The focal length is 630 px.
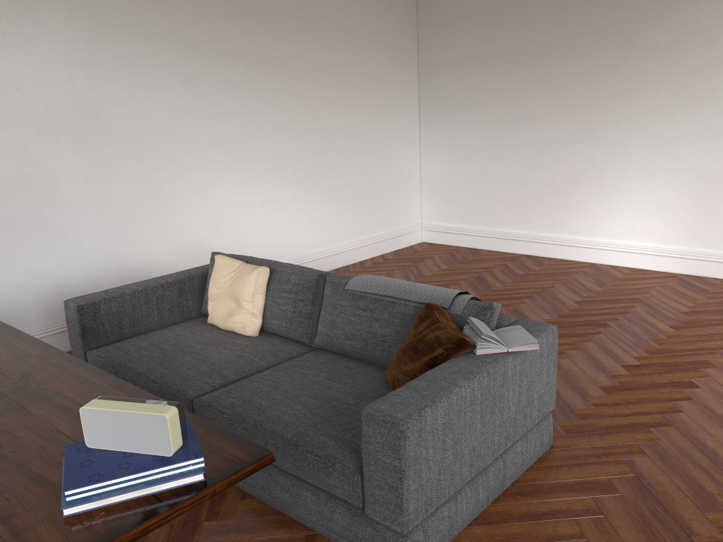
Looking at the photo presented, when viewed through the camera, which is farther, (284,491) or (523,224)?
(523,224)

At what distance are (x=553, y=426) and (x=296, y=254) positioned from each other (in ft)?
12.2

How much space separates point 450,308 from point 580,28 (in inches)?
177

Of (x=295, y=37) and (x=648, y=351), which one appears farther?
(x=295, y=37)

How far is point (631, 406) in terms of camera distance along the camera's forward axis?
352 cm

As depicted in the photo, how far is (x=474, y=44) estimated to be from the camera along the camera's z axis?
700cm

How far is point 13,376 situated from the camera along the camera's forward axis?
241 cm

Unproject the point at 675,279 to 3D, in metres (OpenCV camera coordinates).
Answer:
(2.96, -0.05, 5.91)

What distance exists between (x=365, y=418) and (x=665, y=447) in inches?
69.1

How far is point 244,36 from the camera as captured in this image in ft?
18.5

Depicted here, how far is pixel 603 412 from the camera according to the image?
3477 millimetres

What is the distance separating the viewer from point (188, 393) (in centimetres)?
311

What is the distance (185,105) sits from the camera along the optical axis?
528cm

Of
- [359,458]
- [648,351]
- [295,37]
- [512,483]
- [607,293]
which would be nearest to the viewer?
[359,458]

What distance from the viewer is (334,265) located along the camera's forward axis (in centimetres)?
692

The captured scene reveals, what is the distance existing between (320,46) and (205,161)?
6.02ft

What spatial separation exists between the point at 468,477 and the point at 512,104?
17.3 ft

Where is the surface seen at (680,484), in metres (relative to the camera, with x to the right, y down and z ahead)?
(1.43, 0.89, 2.80)

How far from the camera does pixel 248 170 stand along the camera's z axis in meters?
5.88

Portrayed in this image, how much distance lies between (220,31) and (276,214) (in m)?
1.73

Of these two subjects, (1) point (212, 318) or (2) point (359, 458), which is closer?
(2) point (359, 458)

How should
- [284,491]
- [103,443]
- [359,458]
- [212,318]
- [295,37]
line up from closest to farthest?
[103,443] < [359,458] < [284,491] < [212,318] < [295,37]

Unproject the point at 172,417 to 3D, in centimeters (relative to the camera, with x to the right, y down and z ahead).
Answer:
(-50, 35, 166)
